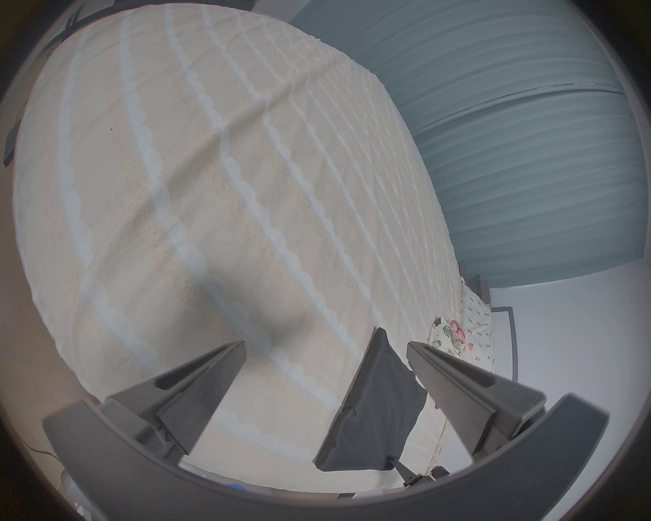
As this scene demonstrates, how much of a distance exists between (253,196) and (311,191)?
0.271 feet

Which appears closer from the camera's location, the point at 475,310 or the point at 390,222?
the point at 390,222

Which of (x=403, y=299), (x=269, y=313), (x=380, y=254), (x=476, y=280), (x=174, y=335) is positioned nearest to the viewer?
(x=174, y=335)

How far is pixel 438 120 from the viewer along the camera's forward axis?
3.046 feet

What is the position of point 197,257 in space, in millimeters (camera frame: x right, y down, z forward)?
(-102, -2, 121)

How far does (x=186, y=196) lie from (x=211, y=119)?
9.5cm

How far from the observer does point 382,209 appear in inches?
13.91

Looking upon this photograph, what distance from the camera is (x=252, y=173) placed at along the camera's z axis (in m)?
0.16

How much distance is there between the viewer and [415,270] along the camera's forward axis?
0.44m

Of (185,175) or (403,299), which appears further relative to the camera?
(403,299)

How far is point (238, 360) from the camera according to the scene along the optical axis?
0.08 meters

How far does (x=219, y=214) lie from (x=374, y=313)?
25.7cm

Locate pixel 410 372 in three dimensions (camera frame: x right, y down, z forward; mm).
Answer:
(190, 249, 328)

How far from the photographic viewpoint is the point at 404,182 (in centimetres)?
50.7

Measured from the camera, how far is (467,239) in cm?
132.5

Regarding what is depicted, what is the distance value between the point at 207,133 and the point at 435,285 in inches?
29.04

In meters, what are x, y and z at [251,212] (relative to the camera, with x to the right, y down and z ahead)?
(-0.072, -0.047, 0.159)

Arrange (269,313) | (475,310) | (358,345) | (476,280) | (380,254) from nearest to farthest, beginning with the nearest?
(269,313), (358,345), (380,254), (475,310), (476,280)

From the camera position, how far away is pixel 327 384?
0.619 ft

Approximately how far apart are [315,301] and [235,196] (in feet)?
0.45

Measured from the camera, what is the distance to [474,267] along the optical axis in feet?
4.79

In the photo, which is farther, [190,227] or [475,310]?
[475,310]

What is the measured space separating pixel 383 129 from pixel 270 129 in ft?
1.62
